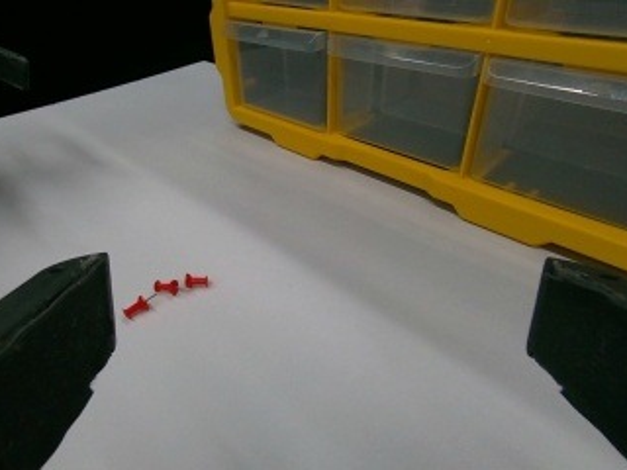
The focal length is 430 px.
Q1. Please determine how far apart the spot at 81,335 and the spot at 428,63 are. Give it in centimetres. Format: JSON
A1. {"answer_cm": 26}

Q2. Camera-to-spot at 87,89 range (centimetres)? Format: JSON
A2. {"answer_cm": 62}

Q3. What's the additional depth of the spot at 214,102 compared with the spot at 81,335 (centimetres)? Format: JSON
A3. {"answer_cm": 45}

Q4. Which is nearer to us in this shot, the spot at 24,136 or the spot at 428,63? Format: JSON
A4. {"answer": "spot at 428,63"}

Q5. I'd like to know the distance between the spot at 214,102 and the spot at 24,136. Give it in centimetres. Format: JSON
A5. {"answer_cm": 22}

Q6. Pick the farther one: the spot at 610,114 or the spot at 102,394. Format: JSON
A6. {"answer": "spot at 610,114"}

